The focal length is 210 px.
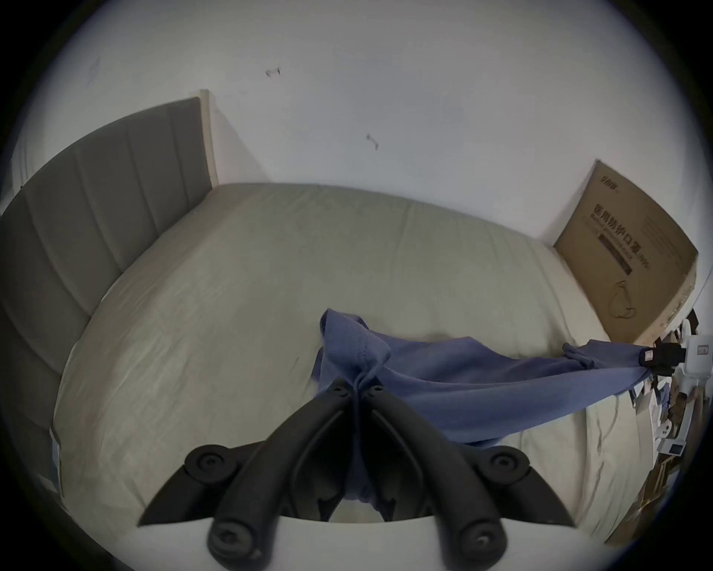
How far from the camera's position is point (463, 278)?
0.409m

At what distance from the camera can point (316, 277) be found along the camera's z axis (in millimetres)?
358

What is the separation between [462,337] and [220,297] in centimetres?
38.5

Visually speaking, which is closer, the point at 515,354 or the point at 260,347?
the point at 260,347

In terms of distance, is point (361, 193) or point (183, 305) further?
point (361, 193)

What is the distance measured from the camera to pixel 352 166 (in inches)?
24.70

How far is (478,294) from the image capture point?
0.383m

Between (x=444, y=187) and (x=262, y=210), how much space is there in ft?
1.935

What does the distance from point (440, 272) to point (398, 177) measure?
40.6 cm

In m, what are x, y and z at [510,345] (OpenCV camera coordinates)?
(0.274, 0.105, 0.304)

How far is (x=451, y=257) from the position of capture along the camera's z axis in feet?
1.502

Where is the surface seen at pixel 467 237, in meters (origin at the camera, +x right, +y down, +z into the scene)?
(0.319, -0.141, 0.545)

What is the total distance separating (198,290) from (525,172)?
39.88 inches

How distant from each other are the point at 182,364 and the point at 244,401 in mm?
113

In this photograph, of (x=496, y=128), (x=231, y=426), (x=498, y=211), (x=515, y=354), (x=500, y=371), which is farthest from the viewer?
(x=498, y=211)

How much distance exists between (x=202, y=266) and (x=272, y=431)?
327 millimetres

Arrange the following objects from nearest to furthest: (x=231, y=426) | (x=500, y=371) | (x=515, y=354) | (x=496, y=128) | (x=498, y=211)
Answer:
(x=231, y=426), (x=500, y=371), (x=515, y=354), (x=496, y=128), (x=498, y=211)

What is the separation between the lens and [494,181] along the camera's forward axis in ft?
1.931

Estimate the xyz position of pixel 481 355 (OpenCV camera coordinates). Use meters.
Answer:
(0.178, 0.098, 0.256)

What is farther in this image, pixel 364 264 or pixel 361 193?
pixel 361 193

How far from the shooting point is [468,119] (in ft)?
1.498

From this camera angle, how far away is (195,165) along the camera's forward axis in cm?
49.6

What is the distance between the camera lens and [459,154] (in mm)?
549
